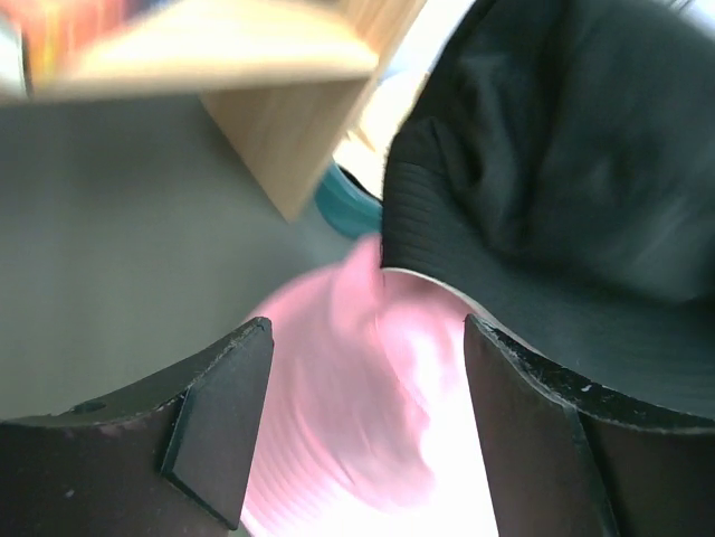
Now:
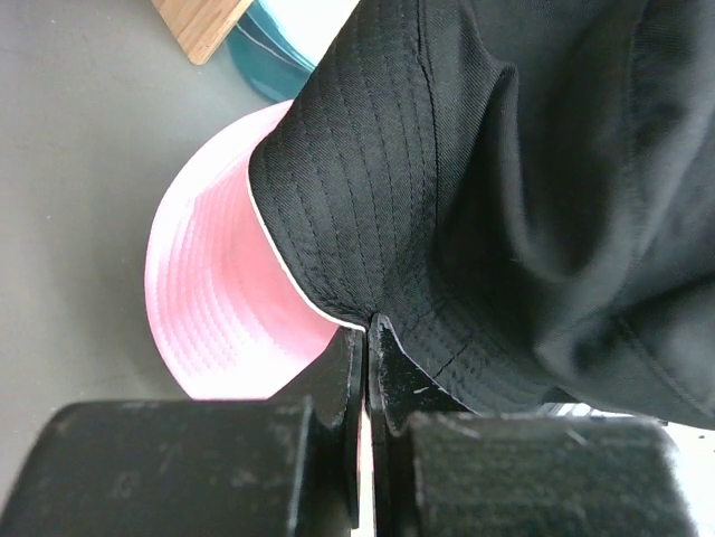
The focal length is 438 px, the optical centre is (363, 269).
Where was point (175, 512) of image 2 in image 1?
on the gripper
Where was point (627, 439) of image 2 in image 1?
on the gripper
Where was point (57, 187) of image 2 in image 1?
[181, 337]
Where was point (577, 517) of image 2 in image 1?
on the gripper
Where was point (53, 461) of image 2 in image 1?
on the gripper
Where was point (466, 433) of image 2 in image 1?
on the gripper
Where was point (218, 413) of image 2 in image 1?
on the gripper
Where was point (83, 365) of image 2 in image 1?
hidden
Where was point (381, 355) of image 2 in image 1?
on the gripper
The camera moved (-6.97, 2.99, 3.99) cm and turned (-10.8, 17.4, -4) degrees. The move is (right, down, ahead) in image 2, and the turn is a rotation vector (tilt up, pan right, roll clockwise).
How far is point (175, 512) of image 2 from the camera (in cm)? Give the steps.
Match in image 1: it moves with the camera, so can't triangulate
Depth ≈ 3.0 cm
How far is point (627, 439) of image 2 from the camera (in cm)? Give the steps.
Match in image 1: it moves with the camera, so can't triangulate
Depth ≈ 3.2 cm
